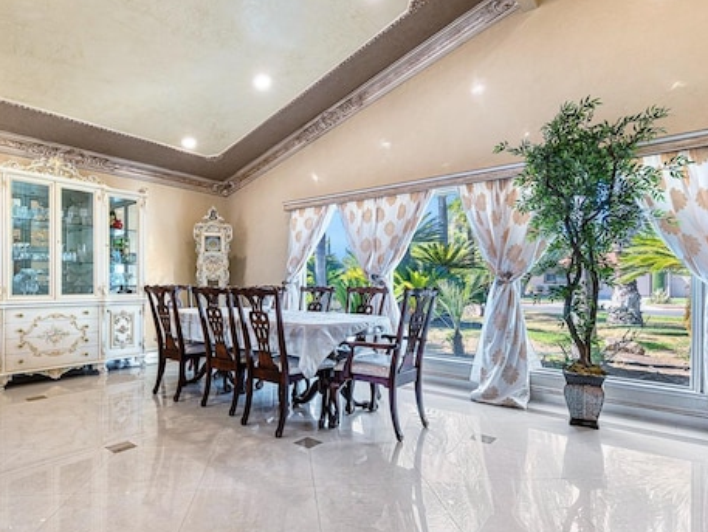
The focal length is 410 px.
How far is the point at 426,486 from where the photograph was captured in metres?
2.10

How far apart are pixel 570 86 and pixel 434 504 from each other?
3.46m

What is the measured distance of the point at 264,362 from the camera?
2863 mm

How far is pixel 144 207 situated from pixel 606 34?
16.0 ft

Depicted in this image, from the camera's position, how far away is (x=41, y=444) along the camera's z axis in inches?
94.7

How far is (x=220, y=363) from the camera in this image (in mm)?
3214

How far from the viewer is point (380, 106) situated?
476 cm

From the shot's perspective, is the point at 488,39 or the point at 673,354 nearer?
the point at 673,354

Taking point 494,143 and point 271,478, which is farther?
point 494,143

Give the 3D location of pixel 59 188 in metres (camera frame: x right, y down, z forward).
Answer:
(-3.17, -0.83, 4.15)

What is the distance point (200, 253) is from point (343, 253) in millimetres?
1986

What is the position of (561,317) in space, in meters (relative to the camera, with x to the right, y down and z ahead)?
(1.77, 0.46, 3.69)

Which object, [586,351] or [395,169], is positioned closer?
[586,351]

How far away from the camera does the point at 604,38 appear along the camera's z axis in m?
3.59

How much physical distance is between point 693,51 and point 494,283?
213cm

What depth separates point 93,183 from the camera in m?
4.43

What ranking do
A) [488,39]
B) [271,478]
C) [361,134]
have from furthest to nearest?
[361,134] > [488,39] > [271,478]

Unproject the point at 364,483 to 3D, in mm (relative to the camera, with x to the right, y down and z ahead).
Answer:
(49, 1154, 2108)

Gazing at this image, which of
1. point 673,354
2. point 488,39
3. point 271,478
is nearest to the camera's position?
point 271,478

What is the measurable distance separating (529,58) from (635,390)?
294 centimetres

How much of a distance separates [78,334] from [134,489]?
2.96 m

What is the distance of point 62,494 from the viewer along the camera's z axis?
1.84 metres

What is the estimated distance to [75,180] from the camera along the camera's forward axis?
428 cm
